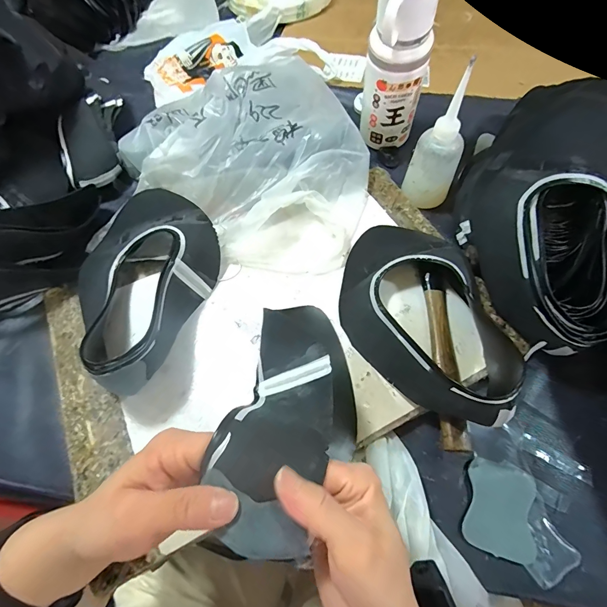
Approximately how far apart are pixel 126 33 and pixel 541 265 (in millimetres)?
935

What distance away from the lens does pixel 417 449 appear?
347mm

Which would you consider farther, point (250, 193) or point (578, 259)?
point (250, 193)

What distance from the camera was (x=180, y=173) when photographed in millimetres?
456

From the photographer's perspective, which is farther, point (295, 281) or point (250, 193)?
point (250, 193)

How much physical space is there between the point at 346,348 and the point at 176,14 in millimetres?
864

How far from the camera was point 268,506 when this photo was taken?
191 millimetres

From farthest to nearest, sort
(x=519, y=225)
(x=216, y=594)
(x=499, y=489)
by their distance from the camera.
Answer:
(x=216, y=594) > (x=519, y=225) > (x=499, y=489)

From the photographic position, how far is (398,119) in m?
0.50

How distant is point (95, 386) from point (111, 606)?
27.6 cm

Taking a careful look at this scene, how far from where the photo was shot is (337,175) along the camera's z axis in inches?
18.80

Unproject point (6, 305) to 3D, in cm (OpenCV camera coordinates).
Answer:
(-34.8, 0.2, 40.4)

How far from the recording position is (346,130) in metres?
0.50

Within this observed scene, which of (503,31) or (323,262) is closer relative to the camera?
(323,262)

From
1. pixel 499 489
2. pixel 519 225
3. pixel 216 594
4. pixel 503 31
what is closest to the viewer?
pixel 499 489

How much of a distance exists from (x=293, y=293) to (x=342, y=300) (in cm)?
6.0

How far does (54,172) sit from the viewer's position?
1.565ft

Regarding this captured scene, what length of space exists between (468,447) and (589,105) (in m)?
0.40

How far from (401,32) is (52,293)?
1.704ft

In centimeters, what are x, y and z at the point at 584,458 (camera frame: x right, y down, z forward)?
(28.2, 15.5, 34.5)

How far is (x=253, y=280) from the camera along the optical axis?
0.43 m

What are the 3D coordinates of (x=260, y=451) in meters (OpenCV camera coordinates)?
(-0.025, 0.087, 0.202)

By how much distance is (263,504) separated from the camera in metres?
0.19
